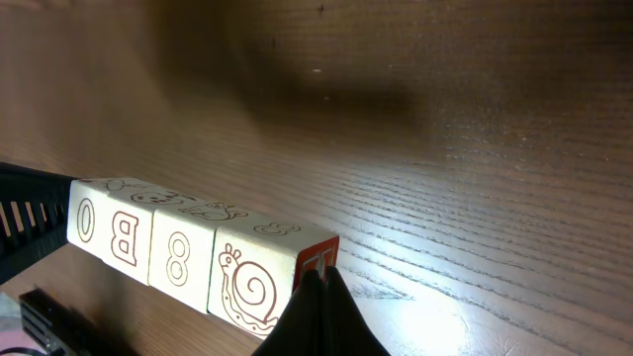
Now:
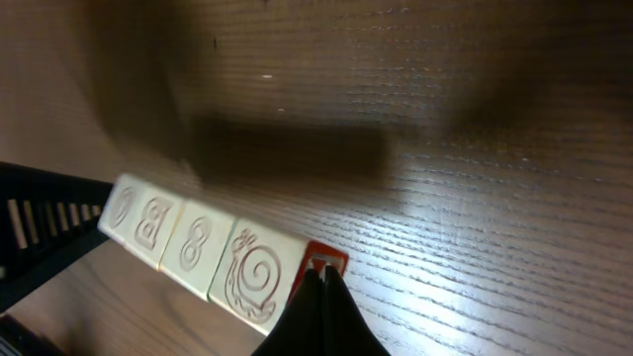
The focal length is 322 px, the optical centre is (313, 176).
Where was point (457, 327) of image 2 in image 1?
[465, 281]
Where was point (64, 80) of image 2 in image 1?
[131, 71]
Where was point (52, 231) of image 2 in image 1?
moved
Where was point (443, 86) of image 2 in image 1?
[462, 81]
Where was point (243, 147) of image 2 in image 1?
[290, 129]
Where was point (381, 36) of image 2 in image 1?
[414, 41]
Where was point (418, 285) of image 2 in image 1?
[434, 245]
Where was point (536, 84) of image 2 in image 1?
[534, 80]
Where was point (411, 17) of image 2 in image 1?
[439, 27]
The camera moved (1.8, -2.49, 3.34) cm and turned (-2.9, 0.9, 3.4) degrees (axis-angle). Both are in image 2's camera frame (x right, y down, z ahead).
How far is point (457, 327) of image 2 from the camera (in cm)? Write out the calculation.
Match in image 1: (465, 281)
Lens distortion: small
Corrected for the turn = (465, 281) rotated by (2.9, -0.9, -3.4) degrees = (462, 254)
Shift in y = 254 − 327 = -73 px
Pixels from centre = 254 − 176 = 78 px
Depth = (focal length × move down − pixels from centre × move ahead) / shift = (322 × (-2.49) − 78 × 3.34) / (-73) = (-801.78 − 260.52) / (-73) = -1062.3 / (-73) = 14.6 cm
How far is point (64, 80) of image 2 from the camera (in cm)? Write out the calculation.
Match in image 1: (131, 71)
Lens distortion: small
Corrected for the turn = (131, 71) rotated by (2.9, -0.9, -3.4) degrees = (114, 63)
Shift in x = 114 − 64 = 50 px
Pixels from centre = 114 − 313 = -199 px
Depth = (focal length × move right − pixels from centre × move ahead) / shift = (322 × 1.8 − (-199) × 3.34) / 50 = (579.6 − (-664.66)) / 50 = 1244.26 / 50 = 24.9 cm
